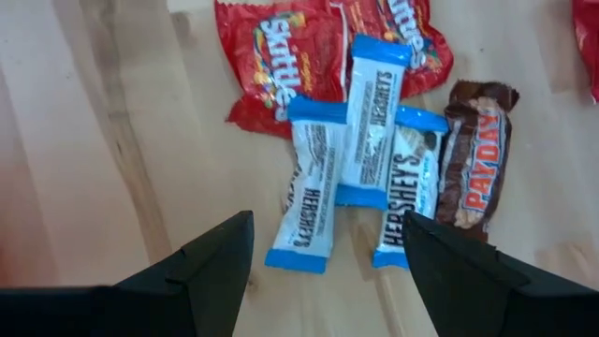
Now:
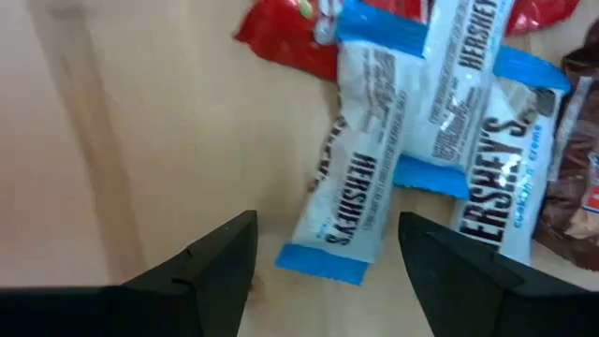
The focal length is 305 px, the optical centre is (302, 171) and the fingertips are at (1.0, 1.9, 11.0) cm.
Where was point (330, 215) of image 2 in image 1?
[296, 228]
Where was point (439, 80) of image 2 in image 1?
[358, 136]
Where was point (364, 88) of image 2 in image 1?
[308, 148]
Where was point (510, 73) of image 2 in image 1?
[407, 124]
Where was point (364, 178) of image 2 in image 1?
[313, 203]
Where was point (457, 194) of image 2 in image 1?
[381, 206]
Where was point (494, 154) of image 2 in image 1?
[401, 178]
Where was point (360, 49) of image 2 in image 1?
[303, 125]
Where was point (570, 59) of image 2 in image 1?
[448, 110]
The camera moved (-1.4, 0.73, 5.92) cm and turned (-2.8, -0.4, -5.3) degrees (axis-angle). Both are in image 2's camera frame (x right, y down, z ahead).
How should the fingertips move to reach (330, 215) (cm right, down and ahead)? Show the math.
Same point in image 1: (296, 228)
Lens distortion: small
Without the rotation = (296, 228) rotated by (2.8, 0.4, 5.3) degrees = (294, 212)
Shift in x = 294 - 330 = -36 px
Pixels from centre = 294 - 302 = -8 px
Depth = (focal length * move right - pixels from centre * move ahead) / shift = (305 * (-1.4) - (-8) * 5.92) / (-36) = (-427 - (-47.36)) / (-36) = -379.64 / (-36) = 10.5 cm
Right of the camera = (x - centre x) * depth / focal length = (330 - 302) * 10.5 / 305 = 1.0 cm
Down from the camera = (y - centre y) * depth / focal length = (215 - 171) * 10.5 / 305 = 1.5 cm
From the fingertips = (right, down, depth) - fingertips = (1.0, 1.5, 10.5) - (1.0, 1.9, 11.0) = (0.0, -0.4, -0.5) cm
If I closed now, would that point be between the fingertips? yes
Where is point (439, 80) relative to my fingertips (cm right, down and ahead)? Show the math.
Same point in image 1: (358, 136)
Lens distortion: small
Without the rotation = (358, 136) rotated by (2.8, 0.4, 5.3) degrees = (364, 126)
Shift in x = 364 - 439 = -75 px
Pixels from centre = 364 - 302 = 62 px
Depth = (focal length * move right - pixels from centre * move ahead) / shift = (305 * (-1.4) - 62 * 5.92) / (-75) = (-427 - 367.04) / (-75) = -794.04 / (-75) = 10.6 cm
Right of the camera = (x - centre x) * depth / focal length = (439 - 302) * 10.6 / 305 = 4.8 cm
Down from the camera = (y - centre y) * depth / focal length = (80 - 171) * 10.6 / 305 = -3.2 cm
From the fingertips = (right, down, depth) - fingertips = (4.8, -3.2, 10.6) - (1.0, 1.9, 11.0) = (3.8, -5.1, -0.4) cm
If I closed now, would that point be between the fingertips? no
